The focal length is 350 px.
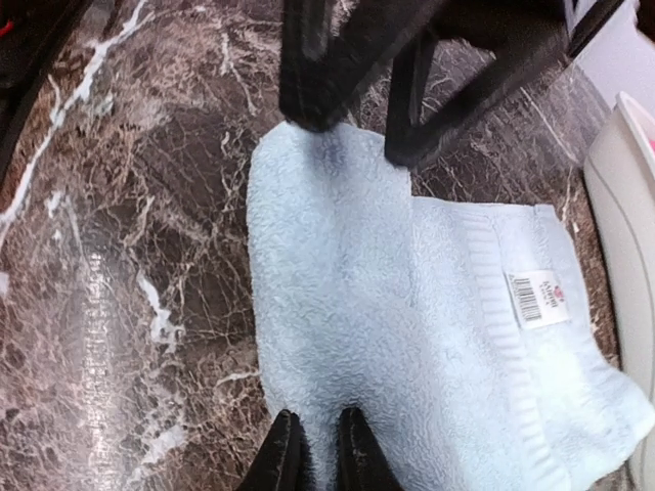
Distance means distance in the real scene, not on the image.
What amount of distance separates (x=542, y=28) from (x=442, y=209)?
9.9 cm

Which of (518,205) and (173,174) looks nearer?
(173,174)

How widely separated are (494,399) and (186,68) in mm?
228

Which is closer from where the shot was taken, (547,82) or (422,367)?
(422,367)

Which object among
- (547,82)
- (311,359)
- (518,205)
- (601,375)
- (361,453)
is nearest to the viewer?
(361,453)

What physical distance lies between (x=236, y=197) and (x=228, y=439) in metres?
0.097

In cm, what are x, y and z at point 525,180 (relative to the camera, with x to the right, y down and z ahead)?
(14.8, -4.7, 21.7)

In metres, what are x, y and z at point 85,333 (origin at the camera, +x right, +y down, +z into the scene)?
(-0.085, 0.032, 0.106)

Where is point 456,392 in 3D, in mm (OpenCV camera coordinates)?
(52, 55, 118)

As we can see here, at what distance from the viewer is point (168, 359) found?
0.367 ft

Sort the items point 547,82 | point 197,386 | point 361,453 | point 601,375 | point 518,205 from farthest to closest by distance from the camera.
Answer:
point 547,82 → point 518,205 → point 601,375 → point 197,386 → point 361,453

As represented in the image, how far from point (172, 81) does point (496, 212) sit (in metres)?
0.193

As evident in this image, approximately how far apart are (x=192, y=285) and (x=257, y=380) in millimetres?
42

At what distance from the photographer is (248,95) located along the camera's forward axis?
176 millimetres

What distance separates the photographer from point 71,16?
169 mm

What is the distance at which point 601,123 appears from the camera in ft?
1.150

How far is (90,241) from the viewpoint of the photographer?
0.120m

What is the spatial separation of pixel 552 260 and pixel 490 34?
5.32 inches

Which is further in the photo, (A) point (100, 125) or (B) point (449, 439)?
(A) point (100, 125)

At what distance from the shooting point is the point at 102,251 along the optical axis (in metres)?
0.120

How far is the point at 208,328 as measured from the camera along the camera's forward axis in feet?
0.396

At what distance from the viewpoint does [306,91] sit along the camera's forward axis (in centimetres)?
7.7

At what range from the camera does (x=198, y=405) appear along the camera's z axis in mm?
108
